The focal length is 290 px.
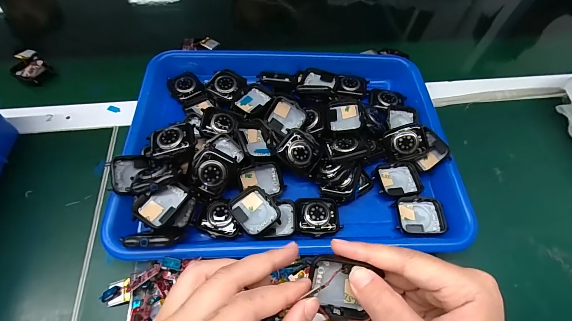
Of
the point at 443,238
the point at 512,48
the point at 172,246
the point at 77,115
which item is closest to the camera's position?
the point at 172,246

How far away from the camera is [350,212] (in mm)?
280

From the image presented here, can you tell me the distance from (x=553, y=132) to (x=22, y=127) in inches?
24.92

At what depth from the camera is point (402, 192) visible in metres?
0.286

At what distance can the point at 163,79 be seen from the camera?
1.111 ft

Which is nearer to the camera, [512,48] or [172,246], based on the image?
[172,246]

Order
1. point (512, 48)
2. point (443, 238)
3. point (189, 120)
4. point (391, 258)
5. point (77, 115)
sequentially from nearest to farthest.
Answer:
point (391, 258)
point (443, 238)
point (189, 120)
point (77, 115)
point (512, 48)

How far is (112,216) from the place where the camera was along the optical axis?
0.244m

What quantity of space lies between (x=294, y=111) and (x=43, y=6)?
1.488 m

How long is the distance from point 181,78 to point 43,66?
206 mm

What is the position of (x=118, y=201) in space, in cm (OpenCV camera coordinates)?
(-14.6, 3.6, 25.0)

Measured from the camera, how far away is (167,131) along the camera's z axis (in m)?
0.271

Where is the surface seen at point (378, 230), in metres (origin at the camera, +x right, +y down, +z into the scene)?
(0.088, 0.067, 0.273)

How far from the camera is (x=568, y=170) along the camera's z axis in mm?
328

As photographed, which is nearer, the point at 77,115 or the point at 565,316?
the point at 565,316

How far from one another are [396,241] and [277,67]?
10.06 inches

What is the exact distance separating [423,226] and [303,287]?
0.534ft

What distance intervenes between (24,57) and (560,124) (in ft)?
2.272

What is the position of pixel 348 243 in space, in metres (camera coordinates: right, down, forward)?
(0.038, 0.050, 0.173)

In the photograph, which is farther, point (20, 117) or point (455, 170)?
point (20, 117)

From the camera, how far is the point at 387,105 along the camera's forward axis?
0.337 meters

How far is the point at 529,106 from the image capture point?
14.84 inches

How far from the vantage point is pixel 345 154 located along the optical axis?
0.277m
